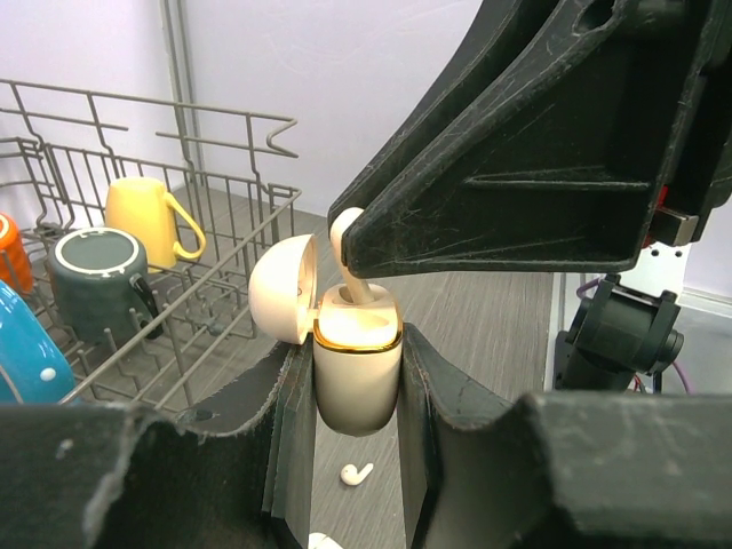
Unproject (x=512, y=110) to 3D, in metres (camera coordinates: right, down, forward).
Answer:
(0.034, -0.038, 0.103)

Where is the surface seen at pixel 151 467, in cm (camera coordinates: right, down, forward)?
(-1.8, 1.6, 3.7)

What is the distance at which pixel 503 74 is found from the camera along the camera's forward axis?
0.110 m

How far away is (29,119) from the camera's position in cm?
62.1

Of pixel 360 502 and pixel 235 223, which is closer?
pixel 360 502

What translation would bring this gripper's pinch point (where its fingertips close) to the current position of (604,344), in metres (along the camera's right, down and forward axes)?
(0.220, 0.044, 0.257)

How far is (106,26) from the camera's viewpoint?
68.6cm

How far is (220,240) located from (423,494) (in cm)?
69.4

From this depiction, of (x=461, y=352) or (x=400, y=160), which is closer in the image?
(x=400, y=160)

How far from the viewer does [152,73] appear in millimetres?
784

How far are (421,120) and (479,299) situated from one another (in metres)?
0.535

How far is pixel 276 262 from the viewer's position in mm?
106

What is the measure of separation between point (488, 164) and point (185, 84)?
87.8 centimetres

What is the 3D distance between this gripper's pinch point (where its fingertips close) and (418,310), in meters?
0.463

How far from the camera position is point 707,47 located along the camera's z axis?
3.87 inches

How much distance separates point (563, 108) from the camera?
10.9cm

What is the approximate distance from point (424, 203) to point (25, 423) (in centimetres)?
9.4

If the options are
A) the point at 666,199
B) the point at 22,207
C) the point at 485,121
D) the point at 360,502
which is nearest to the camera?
the point at 485,121

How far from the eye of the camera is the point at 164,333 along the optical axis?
494mm

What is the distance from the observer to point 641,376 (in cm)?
50.7

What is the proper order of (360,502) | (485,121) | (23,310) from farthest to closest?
1. (360,502)
2. (23,310)
3. (485,121)

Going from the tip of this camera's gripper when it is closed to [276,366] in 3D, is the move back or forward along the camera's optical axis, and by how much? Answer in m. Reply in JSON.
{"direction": "back", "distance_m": 0.048}

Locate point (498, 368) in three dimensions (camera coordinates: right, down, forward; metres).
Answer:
(0.153, 0.108, 0.525)

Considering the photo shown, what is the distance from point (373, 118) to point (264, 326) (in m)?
0.697

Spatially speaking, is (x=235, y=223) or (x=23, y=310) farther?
(x=235, y=223)

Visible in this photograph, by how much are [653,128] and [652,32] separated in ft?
0.070

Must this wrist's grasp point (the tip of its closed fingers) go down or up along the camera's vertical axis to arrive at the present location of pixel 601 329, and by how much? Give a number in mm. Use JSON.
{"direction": "down", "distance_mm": 30}
